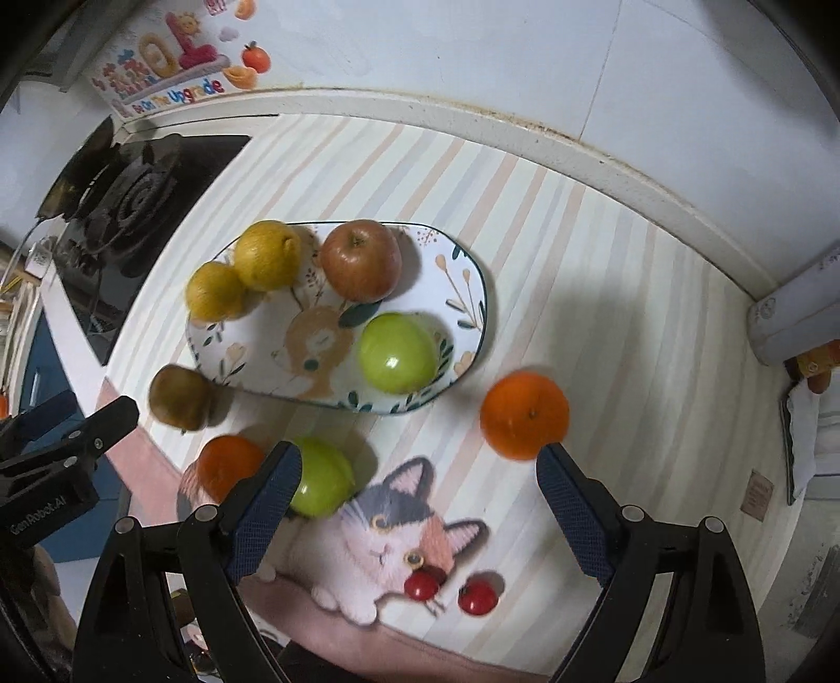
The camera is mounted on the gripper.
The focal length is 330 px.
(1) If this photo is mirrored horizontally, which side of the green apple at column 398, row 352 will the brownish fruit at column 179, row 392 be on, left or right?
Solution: right
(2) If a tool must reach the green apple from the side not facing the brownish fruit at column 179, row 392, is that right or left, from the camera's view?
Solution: right
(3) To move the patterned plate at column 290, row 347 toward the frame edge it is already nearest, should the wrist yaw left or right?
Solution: right
